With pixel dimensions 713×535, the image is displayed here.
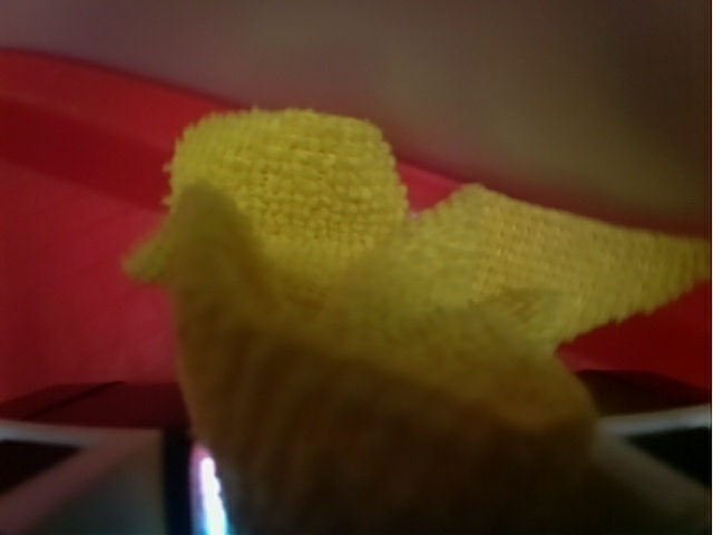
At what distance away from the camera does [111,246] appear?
69 mm

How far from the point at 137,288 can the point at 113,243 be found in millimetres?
10

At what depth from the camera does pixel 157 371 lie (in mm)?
68

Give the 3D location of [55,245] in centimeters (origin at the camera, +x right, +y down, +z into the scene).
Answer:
(-5.6, -0.5, 6.9)

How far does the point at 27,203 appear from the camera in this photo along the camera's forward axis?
0.069m

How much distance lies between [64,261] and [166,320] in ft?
0.079

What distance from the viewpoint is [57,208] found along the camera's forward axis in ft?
0.228

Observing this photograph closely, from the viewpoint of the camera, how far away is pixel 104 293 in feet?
0.225

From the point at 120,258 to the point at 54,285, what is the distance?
0.049 ft

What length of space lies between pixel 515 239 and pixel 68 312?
0.083 m

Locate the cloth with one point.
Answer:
(335,256)

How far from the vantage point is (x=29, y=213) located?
6.9 cm

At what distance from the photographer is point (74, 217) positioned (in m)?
0.070

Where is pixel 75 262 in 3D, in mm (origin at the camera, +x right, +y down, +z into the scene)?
(-51, -2, 69)

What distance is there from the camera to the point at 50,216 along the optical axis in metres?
0.069
